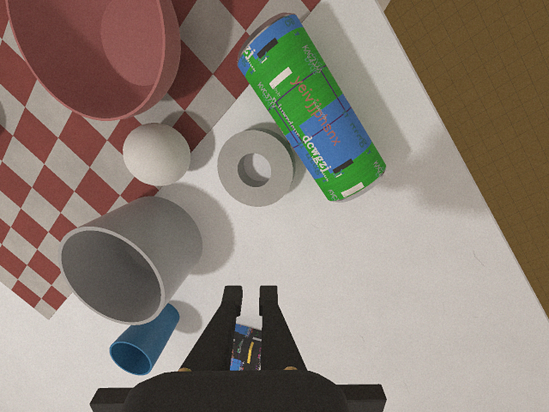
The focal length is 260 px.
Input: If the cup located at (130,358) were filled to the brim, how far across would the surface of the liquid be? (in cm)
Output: 5.0 cm
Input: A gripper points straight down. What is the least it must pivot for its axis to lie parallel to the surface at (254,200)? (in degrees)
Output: 90°
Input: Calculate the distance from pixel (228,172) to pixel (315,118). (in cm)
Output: 10.1 cm
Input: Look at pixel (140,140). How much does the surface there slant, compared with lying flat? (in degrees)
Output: 38°
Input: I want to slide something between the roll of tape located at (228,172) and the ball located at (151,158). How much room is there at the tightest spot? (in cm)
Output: 2.6 cm
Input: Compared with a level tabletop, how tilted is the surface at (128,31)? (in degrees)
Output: 0°
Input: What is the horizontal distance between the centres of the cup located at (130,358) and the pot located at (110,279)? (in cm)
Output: 12.5 cm
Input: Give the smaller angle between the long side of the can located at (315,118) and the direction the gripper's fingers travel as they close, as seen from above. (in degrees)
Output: 53°
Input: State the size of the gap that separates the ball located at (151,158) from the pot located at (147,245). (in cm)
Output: 3.0 cm
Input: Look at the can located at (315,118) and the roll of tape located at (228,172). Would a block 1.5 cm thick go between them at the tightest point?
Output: No
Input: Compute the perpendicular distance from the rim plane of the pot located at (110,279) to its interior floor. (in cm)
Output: 7.2 cm
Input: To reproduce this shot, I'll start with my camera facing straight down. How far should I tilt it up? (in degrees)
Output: 25°
